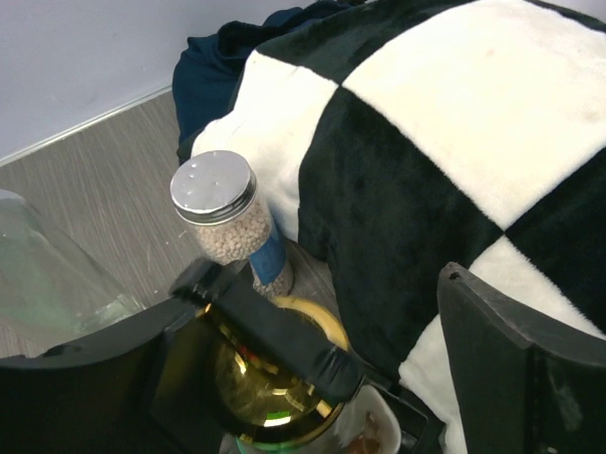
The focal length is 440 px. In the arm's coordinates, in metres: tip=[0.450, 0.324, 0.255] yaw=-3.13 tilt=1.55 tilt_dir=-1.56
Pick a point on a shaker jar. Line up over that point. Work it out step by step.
Shaker jar: at (218, 198)
Going straight down, the gripper lands at: (360, 431)
Error right in the image: about -0.087 m
Error up in the image: about 0.109 m
Image right, in the arm's axes = (cos(yaw), sin(yaw)) = (cos(-3.13), sin(-3.13)) = (-1.000, -0.012)
Image up, in the arm's axes = (-sin(yaw), cos(yaw)) = (0.012, -1.000)
Move = error right * image right + error up * image up = -0.087 * (-1.000, -0.012) + 0.109 * (0.012, -1.000) = (0.088, -0.108) m
Goal = tip + move = (0.450, 0.324) + (0.088, -0.108) = (0.538, 0.216) m
Distance to move = sqrt(0.088^2 + (-0.108)^2) = 0.139 m
Lined up before the move (within 0.02 m)? 0.139 >= 0.02, so no
